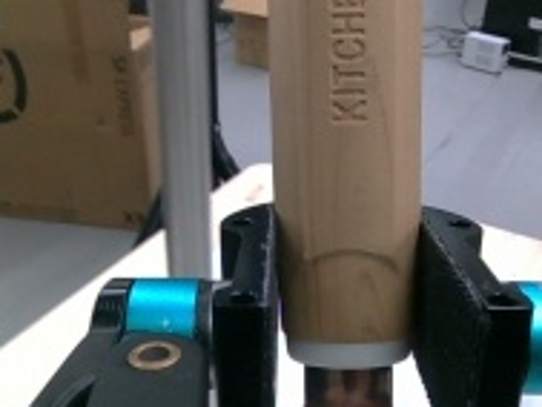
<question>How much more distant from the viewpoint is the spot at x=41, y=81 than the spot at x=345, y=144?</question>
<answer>About 149 centimetres.</answer>
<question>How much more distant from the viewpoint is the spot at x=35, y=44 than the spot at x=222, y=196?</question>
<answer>About 82 centimetres.</answer>
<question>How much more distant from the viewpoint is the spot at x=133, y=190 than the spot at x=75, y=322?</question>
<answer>About 118 centimetres.</answer>
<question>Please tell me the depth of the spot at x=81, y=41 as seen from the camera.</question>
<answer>About 151 centimetres.</answer>
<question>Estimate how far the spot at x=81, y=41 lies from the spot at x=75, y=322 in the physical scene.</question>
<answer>About 114 centimetres.</answer>
